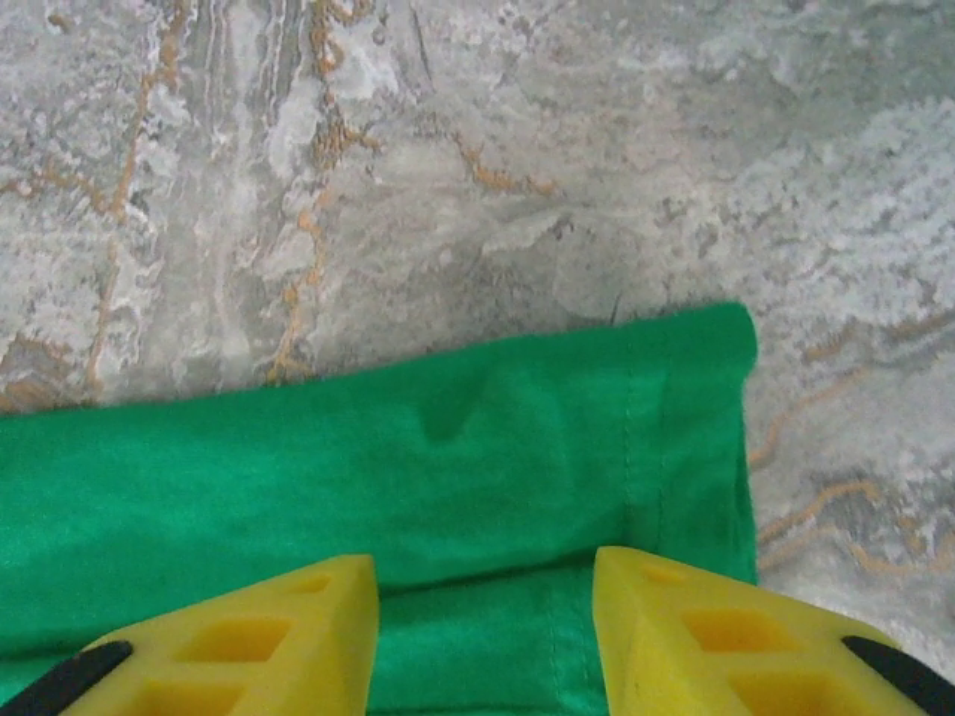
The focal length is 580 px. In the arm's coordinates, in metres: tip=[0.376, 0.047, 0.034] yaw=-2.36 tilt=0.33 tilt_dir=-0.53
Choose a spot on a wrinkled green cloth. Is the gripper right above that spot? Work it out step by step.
Wrinkled green cloth: at (482, 466)
Spot straight below the gripper: (492, 539)
Offset right in the image ≈ -0.001 m
Offset up in the image ≈ 0.014 m
Image right, in the arm's axes = (cos(yaw), sin(yaw)) = (cos(-2.36), sin(-2.36)) = (-0.710, -0.704)
Image up, in the arm's axes = (-sin(yaw), cos(yaw)) = (0.704, -0.710)
Move = offset right · image right + offset up · image up = -0.001 · (-0.710, -0.704) + 0.014 · (0.704, -0.710) = (0.011, -0.009) m
New position = tip + move = (0.376, 0.047) + (0.011, -0.009) = (0.387, 0.038) m
Distance to move = √(0.011² + (-0.009)²) = 0.014 m
Lined up (within 0.02 m)? 0.014 < 0.02, so yes
